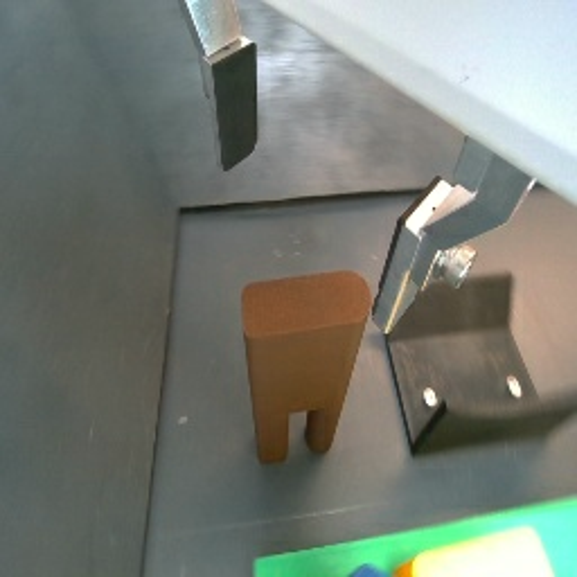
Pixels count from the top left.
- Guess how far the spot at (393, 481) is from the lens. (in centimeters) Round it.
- 28 cm
